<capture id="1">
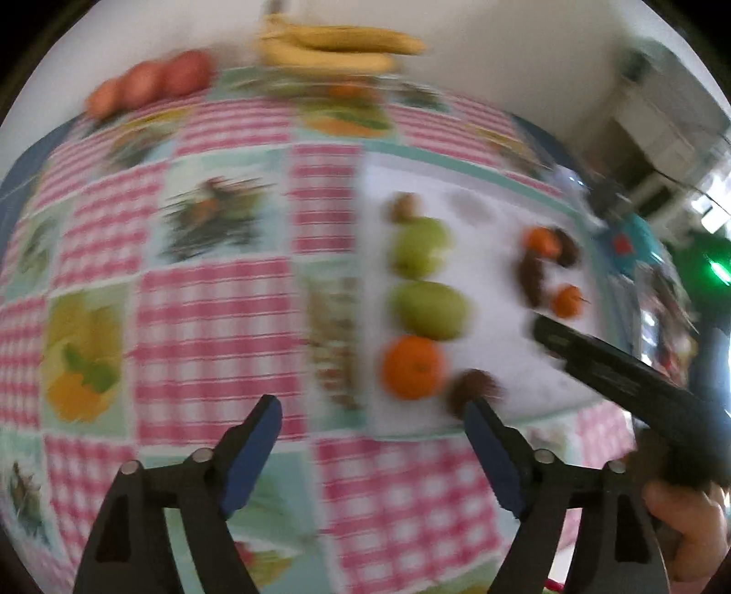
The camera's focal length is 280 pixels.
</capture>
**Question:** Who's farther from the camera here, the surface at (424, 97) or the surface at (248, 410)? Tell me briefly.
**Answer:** The surface at (424, 97).

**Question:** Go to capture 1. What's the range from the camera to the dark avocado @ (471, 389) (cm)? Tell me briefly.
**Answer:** Roughly 16.7 cm.

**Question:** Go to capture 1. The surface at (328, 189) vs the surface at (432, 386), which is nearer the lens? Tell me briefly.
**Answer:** That would be the surface at (432, 386).

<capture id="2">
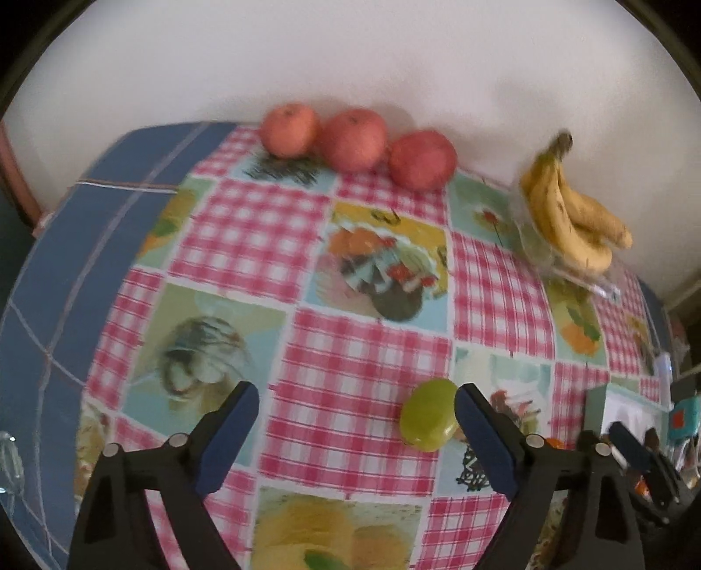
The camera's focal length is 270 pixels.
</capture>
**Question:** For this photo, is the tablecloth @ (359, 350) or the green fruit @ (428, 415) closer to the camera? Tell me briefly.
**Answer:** The green fruit is closer to the camera.

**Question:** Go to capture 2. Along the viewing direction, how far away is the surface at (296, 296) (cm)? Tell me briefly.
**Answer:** I'd estimate 20.3 cm.

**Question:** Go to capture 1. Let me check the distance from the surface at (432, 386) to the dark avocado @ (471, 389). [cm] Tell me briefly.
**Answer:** Straight line: 2.8 cm.

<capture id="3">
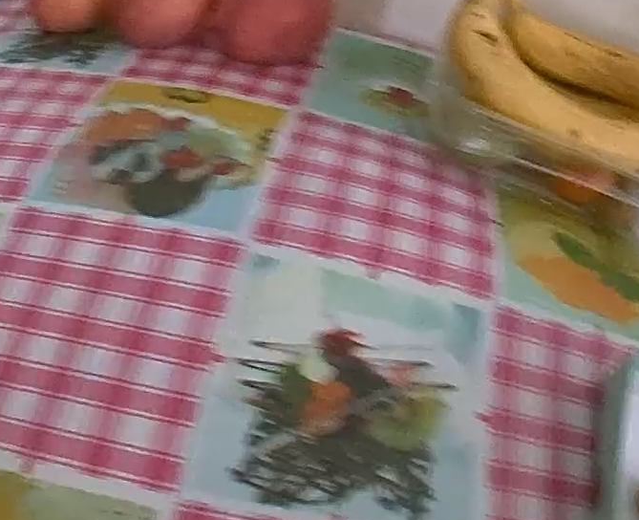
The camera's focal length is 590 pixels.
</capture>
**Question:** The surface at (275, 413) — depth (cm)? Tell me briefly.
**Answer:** Around 23.5 cm.

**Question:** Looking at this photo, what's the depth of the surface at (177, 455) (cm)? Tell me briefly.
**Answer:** Looks like 21.5 cm.

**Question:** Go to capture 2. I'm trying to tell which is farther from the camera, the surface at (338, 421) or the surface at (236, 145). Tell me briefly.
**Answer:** The farther one is the surface at (236, 145).

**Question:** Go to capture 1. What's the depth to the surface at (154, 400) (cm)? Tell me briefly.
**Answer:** Roughly 14.1 cm from the viewpoint.

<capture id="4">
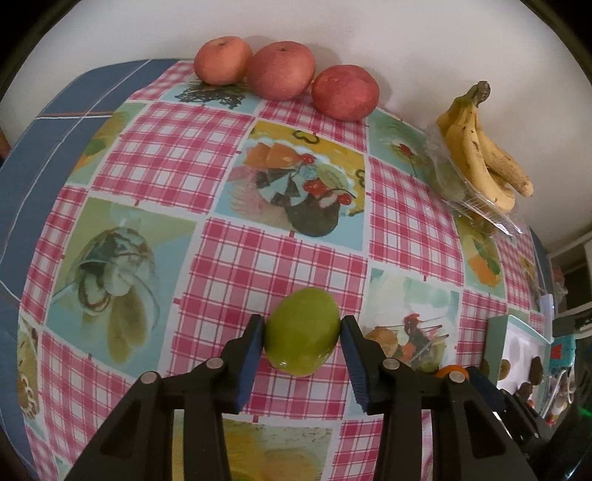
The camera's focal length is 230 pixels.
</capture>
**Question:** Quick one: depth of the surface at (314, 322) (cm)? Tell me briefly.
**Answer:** Approximately 10.6 cm.

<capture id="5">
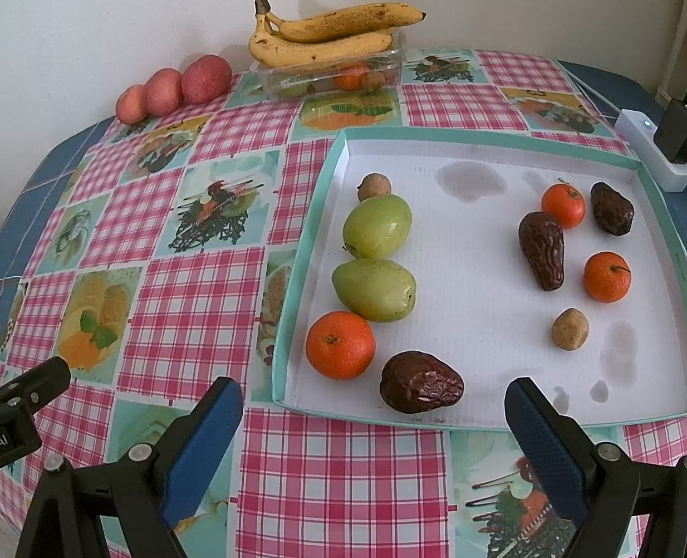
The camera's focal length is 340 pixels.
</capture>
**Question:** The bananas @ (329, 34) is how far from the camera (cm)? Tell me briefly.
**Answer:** Maybe 34.8 cm.

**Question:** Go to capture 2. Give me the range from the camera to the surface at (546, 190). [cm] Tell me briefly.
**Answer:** Close to 19.5 cm.

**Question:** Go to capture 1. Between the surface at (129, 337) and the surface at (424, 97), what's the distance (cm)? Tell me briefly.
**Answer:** About 48.3 cm apart.

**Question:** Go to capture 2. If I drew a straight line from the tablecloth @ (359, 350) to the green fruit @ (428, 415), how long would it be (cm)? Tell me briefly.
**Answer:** Somewhere around 6.9 cm.

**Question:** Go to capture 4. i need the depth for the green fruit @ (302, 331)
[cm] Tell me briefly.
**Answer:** Approximately 10.2 cm.

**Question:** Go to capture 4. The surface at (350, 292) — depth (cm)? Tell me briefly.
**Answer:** That's 16.4 cm.

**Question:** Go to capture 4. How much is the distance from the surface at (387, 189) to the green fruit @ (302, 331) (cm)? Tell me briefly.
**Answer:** 17.0 cm

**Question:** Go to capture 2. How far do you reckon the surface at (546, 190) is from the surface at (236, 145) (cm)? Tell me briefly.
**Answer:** 36.5 cm

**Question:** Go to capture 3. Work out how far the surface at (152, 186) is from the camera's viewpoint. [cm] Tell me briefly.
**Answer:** Somewhere near 30.0 cm.

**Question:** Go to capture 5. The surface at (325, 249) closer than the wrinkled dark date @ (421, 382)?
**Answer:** no

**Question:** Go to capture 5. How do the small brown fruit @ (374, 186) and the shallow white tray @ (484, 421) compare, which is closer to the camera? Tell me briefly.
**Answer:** The shallow white tray is nearer.

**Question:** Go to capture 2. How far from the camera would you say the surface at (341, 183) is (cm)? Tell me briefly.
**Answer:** I'd estimate 26.9 cm.

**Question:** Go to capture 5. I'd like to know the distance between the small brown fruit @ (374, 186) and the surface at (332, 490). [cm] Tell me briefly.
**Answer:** About 21.0 cm, straight-line.

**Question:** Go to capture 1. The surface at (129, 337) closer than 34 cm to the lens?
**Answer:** yes

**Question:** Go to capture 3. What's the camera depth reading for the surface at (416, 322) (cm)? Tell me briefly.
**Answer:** 27.5 cm, roughly.

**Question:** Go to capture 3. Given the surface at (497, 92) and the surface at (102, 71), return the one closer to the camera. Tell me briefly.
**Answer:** Closer: the surface at (497, 92)

